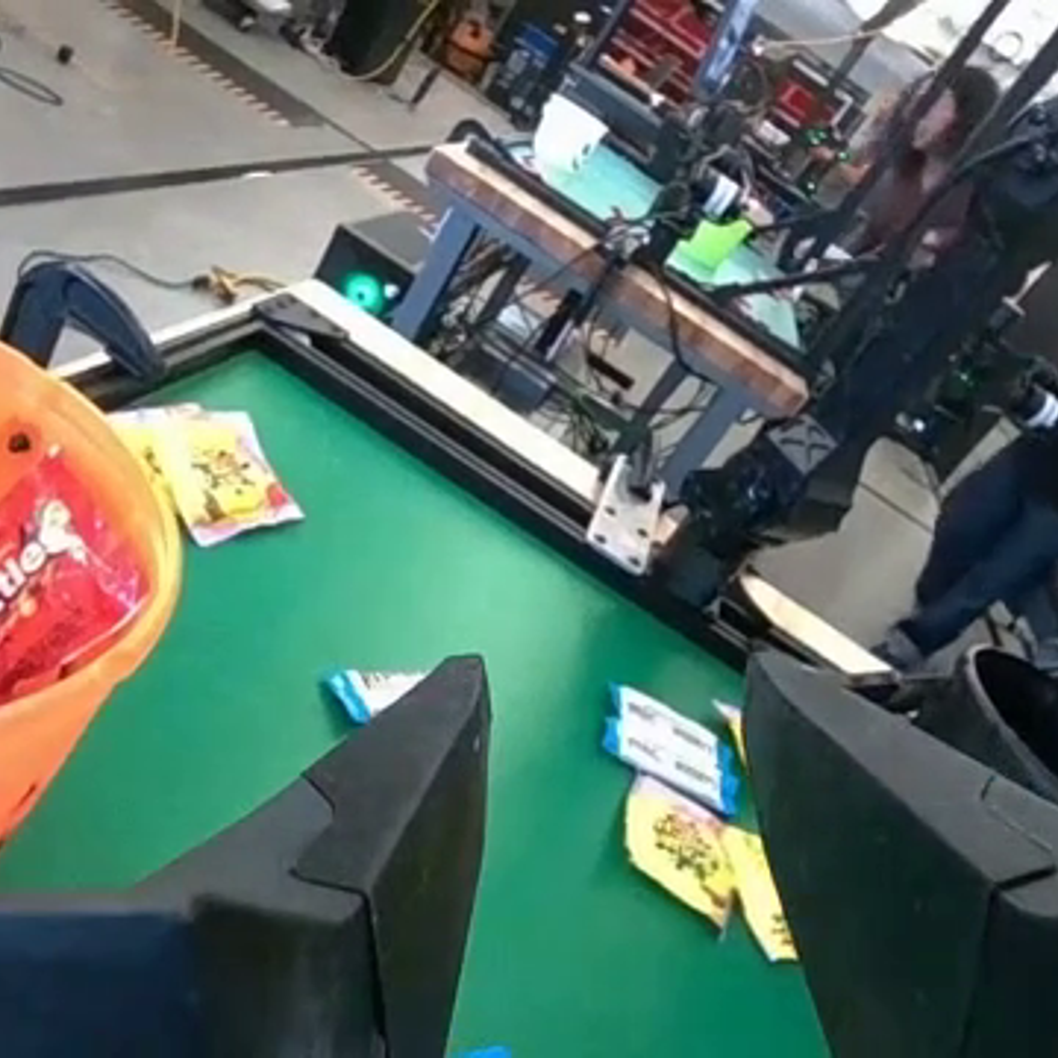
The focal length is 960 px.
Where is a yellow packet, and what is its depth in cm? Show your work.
Position in the image: (674, 833)
Endpoints: (627, 809), (733, 882)
Apparent span = √((733 - 627)² + (882 - 809)²) = 129 px
True span ≈ 6.8 cm
Distance = focal length × true span / apparent span = 960 × 6.8 / 129 = 50.6 cm
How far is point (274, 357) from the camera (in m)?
0.700
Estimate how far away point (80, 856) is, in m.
0.336
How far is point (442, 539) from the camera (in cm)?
63.3
